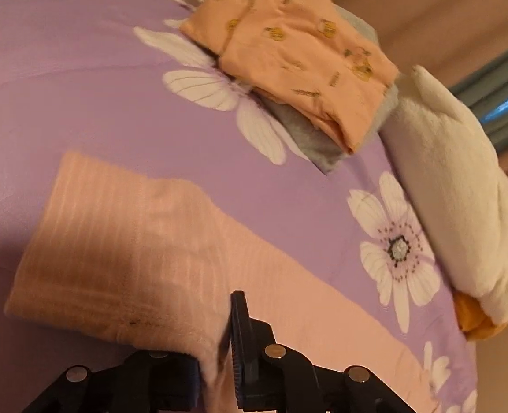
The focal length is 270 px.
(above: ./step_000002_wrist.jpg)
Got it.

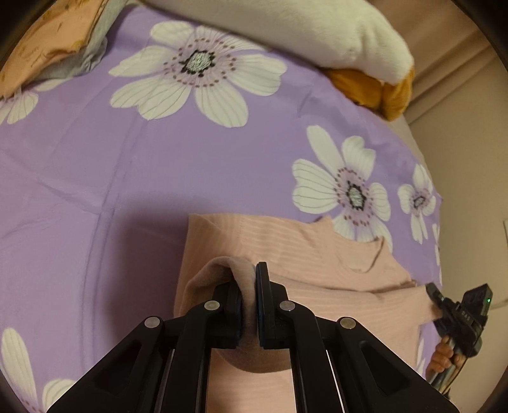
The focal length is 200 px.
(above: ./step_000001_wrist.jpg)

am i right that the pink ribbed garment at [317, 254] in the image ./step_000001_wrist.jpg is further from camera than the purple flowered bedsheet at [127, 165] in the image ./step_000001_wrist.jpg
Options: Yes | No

Yes

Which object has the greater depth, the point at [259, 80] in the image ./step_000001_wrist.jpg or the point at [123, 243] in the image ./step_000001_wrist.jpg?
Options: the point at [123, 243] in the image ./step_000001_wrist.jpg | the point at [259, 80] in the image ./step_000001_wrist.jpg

the point at [259, 80] in the image ./step_000001_wrist.jpg

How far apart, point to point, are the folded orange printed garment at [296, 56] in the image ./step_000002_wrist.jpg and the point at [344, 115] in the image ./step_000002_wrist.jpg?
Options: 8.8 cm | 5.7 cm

8.8 cm

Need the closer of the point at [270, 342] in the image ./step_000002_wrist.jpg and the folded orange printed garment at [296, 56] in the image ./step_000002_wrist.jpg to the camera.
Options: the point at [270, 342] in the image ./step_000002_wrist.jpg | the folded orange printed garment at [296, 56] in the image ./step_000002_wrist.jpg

the point at [270, 342] in the image ./step_000002_wrist.jpg

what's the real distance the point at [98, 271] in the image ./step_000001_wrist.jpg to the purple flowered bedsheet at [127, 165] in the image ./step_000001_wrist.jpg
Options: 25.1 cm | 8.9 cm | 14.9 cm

8.9 cm

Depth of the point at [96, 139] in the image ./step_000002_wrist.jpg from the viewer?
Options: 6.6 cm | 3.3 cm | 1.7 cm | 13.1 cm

13.1 cm

